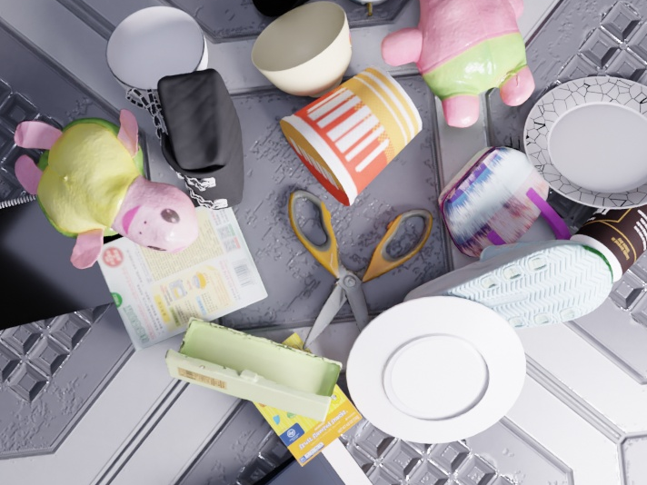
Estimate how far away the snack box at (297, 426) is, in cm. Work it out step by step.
Edges: (281, 343), (349, 428)
Real size ≈ 12.9 cm
Size in the image = √((349 − 281)² + (428 − 343)²) = 109 px
Focal length ≈ 830 px
Depth = focal length × real size ÷ size in the image = 830 × 12.9 ÷ 109 = 98.2 cm
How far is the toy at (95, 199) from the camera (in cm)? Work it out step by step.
Edges: (18, 125), (196, 238)
Real size ≈ 23.7 cm
Size in the image = √((196 − 18)² + (238 − 125)²) = 211 px
Depth = focal length × real size ÷ size in the image = 830 × 23.7 ÷ 211 = 93.2 cm
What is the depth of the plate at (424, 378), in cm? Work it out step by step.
Edges: (346, 369), (526, 369)
Real size ≈ 20.9 cm
Size in the image = 526 − 346 = 180 px
Depth = focal length × real size ÷ size in the image = 830 × 20.9 ÷ 180 = 96.4 cm
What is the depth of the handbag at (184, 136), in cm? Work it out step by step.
Edges: (163, 77), (241, 201)
Real size ≈ 16.2 cm
Size in the image = √((241 − 163)² + (201 − 77)²) = 146 px
Depth = focal length × real size ÷ size in the image = 830 × 16.2 ÷ 146 = 92.1 cm
